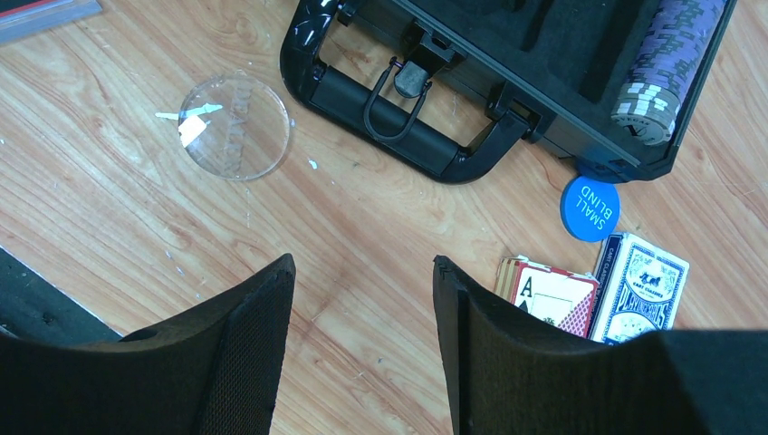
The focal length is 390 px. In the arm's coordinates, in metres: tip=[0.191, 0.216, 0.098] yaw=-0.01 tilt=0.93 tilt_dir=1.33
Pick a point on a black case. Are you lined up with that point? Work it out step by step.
Black case: pixel (537, 63)
Where the gripper would land if lowered vertically: (328, 251)
Gap right in the picture: about 0.105 m
Gap up in the picture: about 0.105 m
Picture right, in the arm's axes = (cos(yaw), sin(yaw)) = (cos(-0.01), sin(-0.01)) = (1.000, -0.010)
Picture up, in the arm's axes = (-sin(yaw), cos(yaw)) = (0.010, 1.000)
Move = gap right * picture right + gap up * picture up = 0.105 * (1.000, -0.010) + 0.105 * (0.010, 1.000) = (0.106, 0.104) m
Goal = tip + move = (0.191, 0.216) + (0.106, 0.104) = (0.297, 0.320) m
Distance to move = sqrt(0.106^2 + 0.104^2) = 0.148 m
Lined up (within 0.02 m)? 0.148 >= 0.02, so no
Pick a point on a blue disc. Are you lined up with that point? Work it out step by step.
Blue disc: pixel (590, 206)
Where the gripper would land if lowered vertically: (328, 251)
Gap right in the picture: about 0.190 m
Gap up in the picture: about 0.031 m
Picture right, in the arm's axes = (cos(yaw), sin(yaw)) = (cos(-0.01), sin(-0.01)) = (1.000, -0.010)
Picture up, in the arm's axes = (-sin(yaw), cos(yaw)) = (0.010, 1.000)
Move = gap right * picture right + gap up * picture up = 0.190 * (1.000, -0.010) + 0.031 * (0.010, 1.000) = (0.190, 0.029) m
Goal = tip + move = (0.191, 0.216) + (0.190, 0.029) = (0.381, 0.245) m
Distance to move = sqrt(0.190^2 + 0.029^2) = 0.192 m
Lined up (within 0.02 m)? 0.192 >= 0.02, so no
